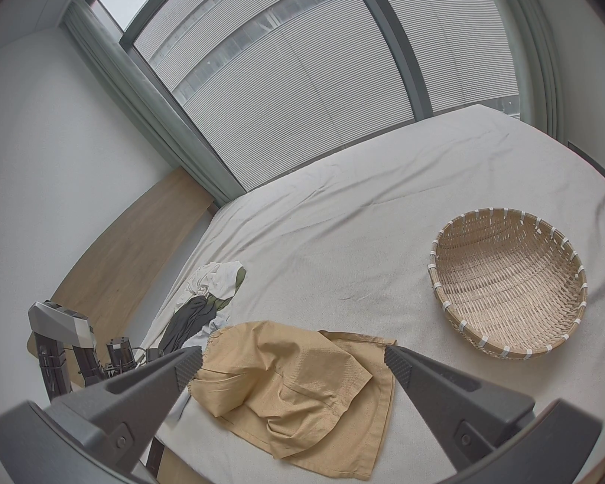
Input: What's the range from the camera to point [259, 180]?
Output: 56.7 inches.
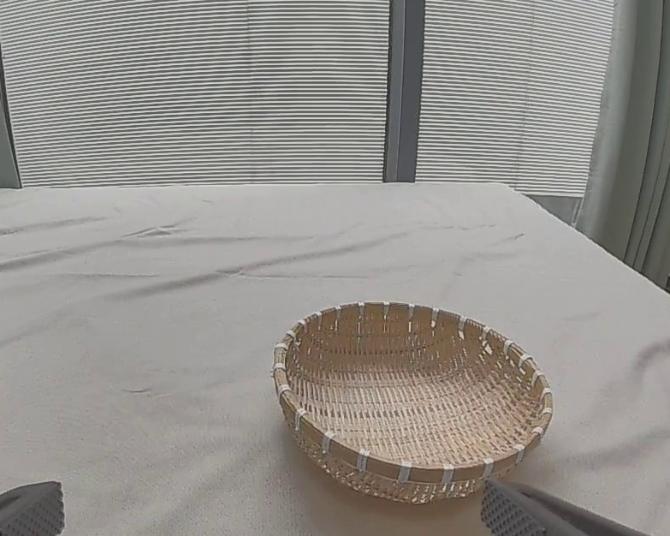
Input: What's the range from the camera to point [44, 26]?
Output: 46.7 inches.
